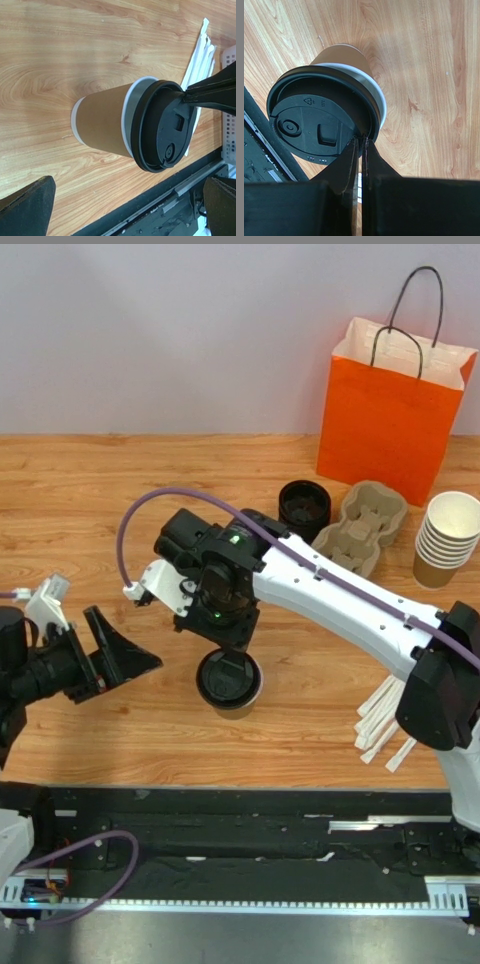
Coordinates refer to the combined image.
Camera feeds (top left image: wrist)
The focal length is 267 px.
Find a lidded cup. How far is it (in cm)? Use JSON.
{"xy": [104, 122], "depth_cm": 25.9}
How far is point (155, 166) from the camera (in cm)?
24.6
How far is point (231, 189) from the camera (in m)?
0.12
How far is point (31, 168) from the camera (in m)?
0.28
